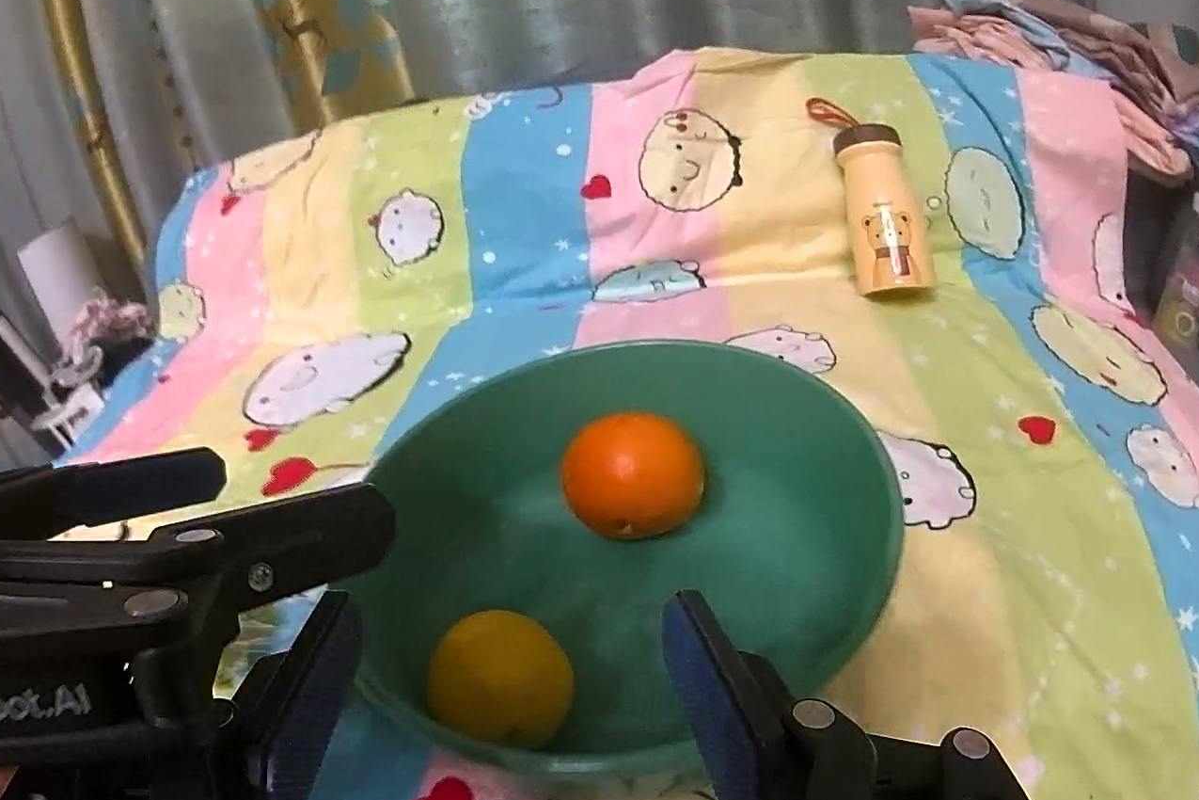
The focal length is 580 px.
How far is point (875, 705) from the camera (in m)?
0.172
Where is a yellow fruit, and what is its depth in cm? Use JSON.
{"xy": [500, 682], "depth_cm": 18.1}
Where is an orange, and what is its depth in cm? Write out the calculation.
Location: (631, 473)
Edges: (561, 487), (702, 464)
Apparent size = sqrt((702 - 561)^2 + (487 - 464)^2) = 143 px
True size ≈ 6.3 cm
Depth = focal length * true size / apparent size = 580 * 6.3 / 143 = 25.6 cm
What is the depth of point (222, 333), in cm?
62.5
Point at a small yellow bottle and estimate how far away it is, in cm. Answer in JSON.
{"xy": [887, 219], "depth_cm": 35.3}
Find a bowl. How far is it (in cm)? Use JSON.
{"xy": [793, 537], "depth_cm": 23.2}
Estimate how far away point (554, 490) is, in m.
0.296
